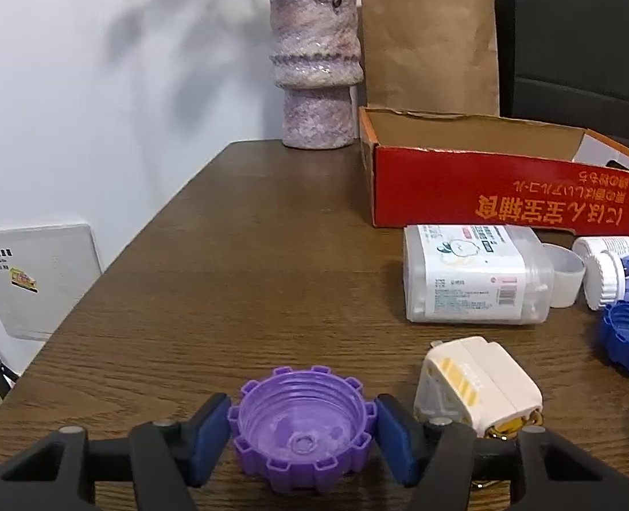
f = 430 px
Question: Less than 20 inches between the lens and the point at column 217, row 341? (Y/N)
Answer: Y

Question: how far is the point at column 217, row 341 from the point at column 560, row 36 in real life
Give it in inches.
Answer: 24.2 inches

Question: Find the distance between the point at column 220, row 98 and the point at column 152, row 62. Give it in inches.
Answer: 5.6 inches

